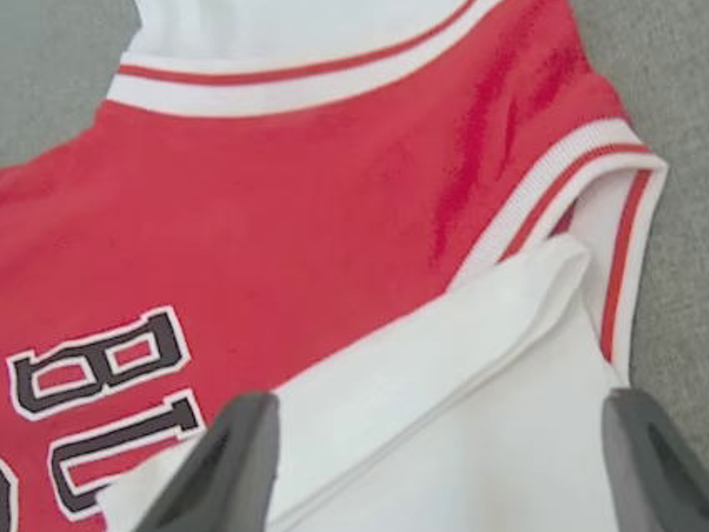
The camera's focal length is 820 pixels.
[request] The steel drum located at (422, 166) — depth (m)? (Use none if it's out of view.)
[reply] none
[request] How far does the garment located at (201, 281) lie from the point of view of this shot (m)? (Use none if it's out of view.)
[reply] roughly 0.245 metres
